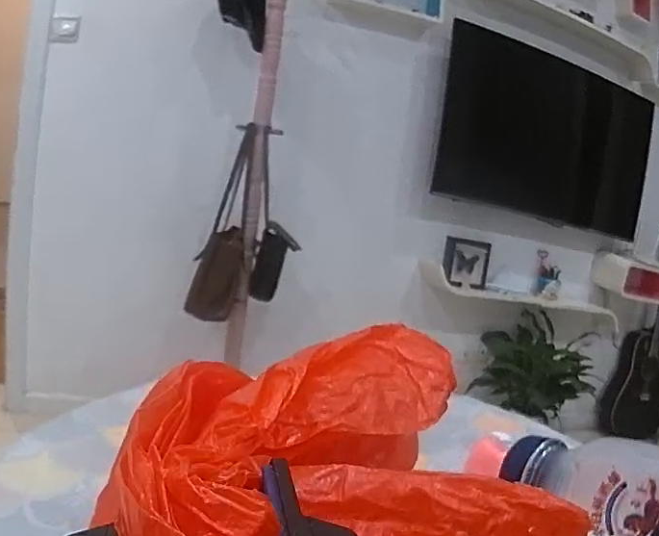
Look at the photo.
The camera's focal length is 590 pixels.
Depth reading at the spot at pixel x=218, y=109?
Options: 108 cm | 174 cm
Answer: 174 cm
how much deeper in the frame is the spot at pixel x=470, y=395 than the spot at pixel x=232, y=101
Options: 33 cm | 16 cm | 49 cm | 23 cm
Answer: 49 cm
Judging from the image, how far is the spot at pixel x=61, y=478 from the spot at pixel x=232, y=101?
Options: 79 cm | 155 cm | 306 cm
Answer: 155 cm
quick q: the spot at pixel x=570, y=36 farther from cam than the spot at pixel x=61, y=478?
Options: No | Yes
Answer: Yes
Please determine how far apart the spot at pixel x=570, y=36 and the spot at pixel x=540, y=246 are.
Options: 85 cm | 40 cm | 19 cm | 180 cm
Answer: 85 cm
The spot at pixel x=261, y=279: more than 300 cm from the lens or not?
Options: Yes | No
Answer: No
